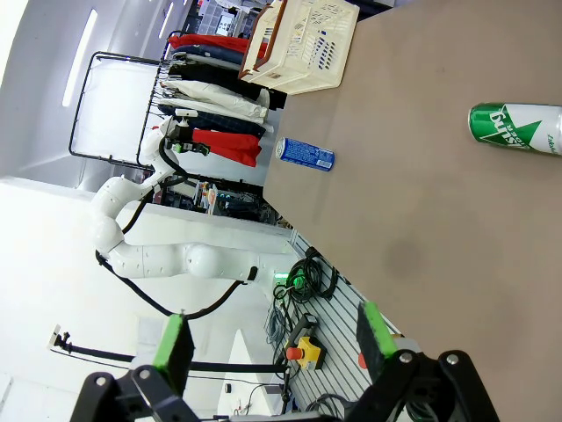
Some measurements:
For the spot at (101,394) and the Shopping basket at (305,45), whose distance to the camera is larger?
Shopping basket at (305,45)
Of the green can at (517,127) and the spot at (336,280), which one is farther from the camera?
spot at (336,280)
Which of these two is further from the camera: the spot at (74,80), the spot at (419,243)?
spot at (74,80)
camera to the spot at (267,192) distance pls
In inches, please. Leave out the unit.
45.9
